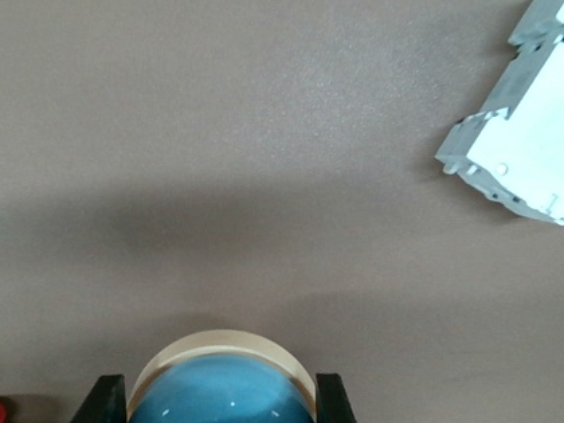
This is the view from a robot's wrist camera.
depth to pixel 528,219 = 21 centimetres.
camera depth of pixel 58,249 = 21 centimetres.
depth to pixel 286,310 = 21 centimetres.
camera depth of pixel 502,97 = 19 centimetres.
